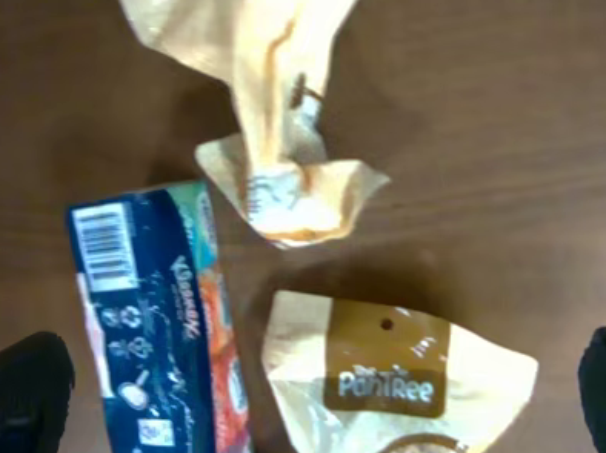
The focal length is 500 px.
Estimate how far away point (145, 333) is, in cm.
26.4
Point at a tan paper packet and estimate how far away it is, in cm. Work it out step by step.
Pixel: (396, 387)
Edges: (265, 369), (522, 406)
Size in the image = sqrt((522 - 265)^2 + (406 - 369)^2) = 260 px
Real size ≈ 14.5 cm
Depth = focal length * real size / size in the image = 500 * 14.5 / 260 = 27.9 cm
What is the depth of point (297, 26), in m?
0.27
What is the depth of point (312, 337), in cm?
28.5
